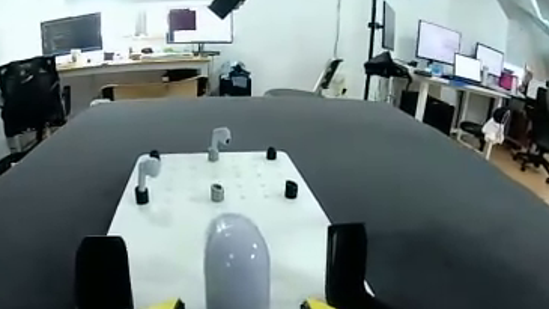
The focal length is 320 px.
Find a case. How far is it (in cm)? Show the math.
Location: (238, 273)
Opposite edges: (205, 281), (269, 281)
Span in pixels = 269 - 205 = 64 px
Actual span ≈ 2.2 cm
Distance from the camera = focal length · actual span / span in pixels = 320 · 2.2 / 64 = 11.0 cm
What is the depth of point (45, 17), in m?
2.272
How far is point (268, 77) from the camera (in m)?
2.755
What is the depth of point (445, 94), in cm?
267.1
